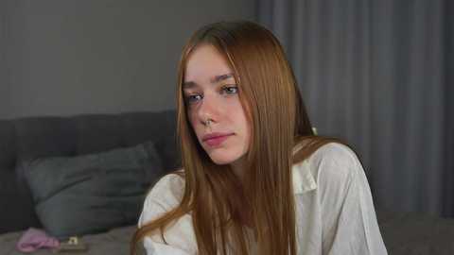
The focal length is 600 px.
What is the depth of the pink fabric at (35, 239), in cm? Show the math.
Opposite edges: (16, 247), (59, 240)
Real span ≈ 15.1 cm
Span in the image = √((59 − 16)² + (247 − 240)²) = 44 px
Distance from the camera = focal length × real span / span in the image = 600 × 15.1 / 44 = 205.9 cm
